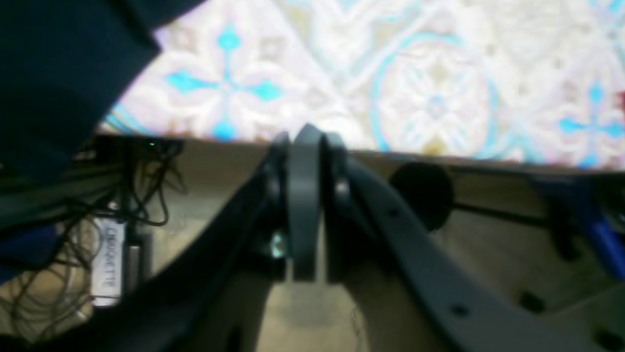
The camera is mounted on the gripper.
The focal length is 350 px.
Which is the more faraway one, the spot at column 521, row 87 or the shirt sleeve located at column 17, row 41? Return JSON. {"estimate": "spot at column 521, row 87"}
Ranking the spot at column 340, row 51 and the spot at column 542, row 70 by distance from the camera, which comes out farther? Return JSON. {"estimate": "spot at column 542, row 70"}
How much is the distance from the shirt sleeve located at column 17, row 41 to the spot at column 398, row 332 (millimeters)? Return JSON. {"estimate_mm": 193}
